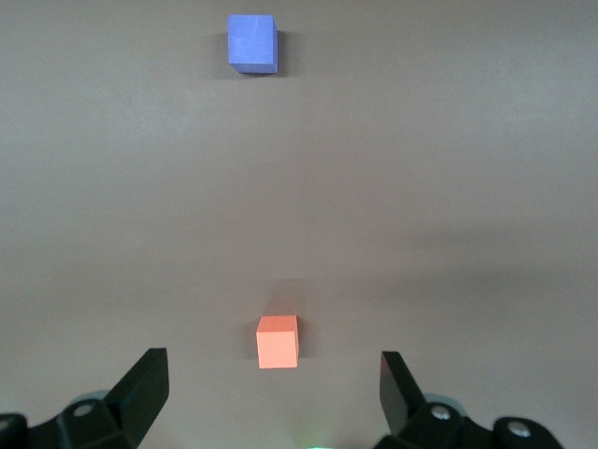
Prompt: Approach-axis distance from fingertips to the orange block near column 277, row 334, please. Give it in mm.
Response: Approx. 387 millimeters.

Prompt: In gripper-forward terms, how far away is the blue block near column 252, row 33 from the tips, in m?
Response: Approx. 0.347 meters.

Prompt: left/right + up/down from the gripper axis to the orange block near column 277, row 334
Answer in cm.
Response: 2.4 centimeters to the left; 15.6 centimeters down.

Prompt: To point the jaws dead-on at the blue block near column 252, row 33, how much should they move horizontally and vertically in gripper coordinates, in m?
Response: 0.050 meters to the left; 0.277 meters up.

